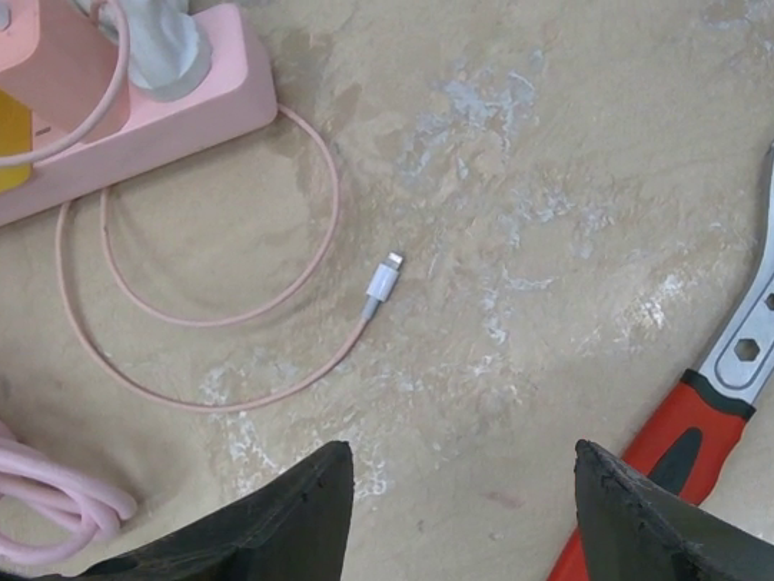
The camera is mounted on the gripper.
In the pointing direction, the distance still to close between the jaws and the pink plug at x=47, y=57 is 13 cm.
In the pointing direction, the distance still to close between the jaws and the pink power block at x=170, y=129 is 15 cm.
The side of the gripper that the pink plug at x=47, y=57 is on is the left.
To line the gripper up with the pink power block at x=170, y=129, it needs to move 12 cm to the left.
